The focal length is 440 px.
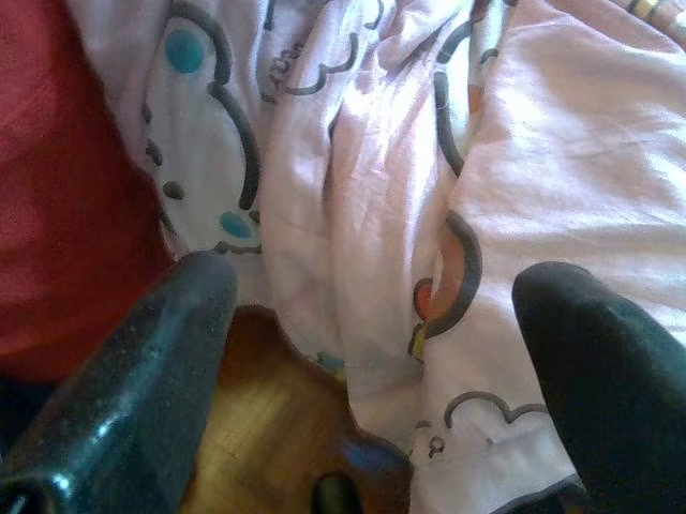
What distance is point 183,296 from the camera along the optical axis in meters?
0.075

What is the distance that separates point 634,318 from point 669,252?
0.210 meters

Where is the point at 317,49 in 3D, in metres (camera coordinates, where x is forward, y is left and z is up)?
(0.287, 0.016, 0.137)

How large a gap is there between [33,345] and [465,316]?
0.439 metres

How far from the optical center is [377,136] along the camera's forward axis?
0.292 metres

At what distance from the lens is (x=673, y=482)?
0.057m

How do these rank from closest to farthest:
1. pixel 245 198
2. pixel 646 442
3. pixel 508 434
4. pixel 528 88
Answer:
pixel 646 442 → pixel 508 434 → pixel 528 88 → pixel 245 198

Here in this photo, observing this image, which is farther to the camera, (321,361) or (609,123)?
(321,361)

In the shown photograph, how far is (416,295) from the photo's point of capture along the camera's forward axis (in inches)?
11.44

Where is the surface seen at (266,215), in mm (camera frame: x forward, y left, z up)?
(321, 56, 29)

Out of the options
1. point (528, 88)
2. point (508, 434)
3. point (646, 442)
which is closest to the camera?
point (646, 442)

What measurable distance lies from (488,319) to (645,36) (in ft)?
0.658

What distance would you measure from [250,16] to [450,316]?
9.26 inches

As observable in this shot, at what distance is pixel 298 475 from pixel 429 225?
19.57 inches

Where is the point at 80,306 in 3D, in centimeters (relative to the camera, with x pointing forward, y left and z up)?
(45.5, 27.7, -5.6)

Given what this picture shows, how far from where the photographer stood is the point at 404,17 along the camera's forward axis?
0.307 meters

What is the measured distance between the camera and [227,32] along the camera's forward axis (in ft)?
0.940

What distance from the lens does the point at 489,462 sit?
25.1 centimetres

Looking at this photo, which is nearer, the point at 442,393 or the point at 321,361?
the point at 442,393

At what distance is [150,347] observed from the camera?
0.063 m

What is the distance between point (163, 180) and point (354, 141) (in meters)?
0.180

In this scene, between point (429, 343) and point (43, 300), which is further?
point (43, 300)

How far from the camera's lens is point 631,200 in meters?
0.243
